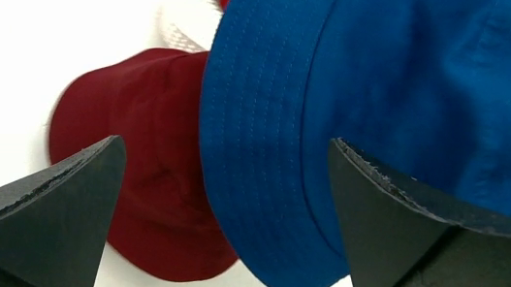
Q: If the red hat at (142, 99) were moved to the opposite side of the gripper, would it then be to the right of the gripper from the camera's view?
A: yes
Q: If a wipe transition reveals the image starting from the right edge, is the gripper revealed after or before the red hat at (142, 99)?
A: before
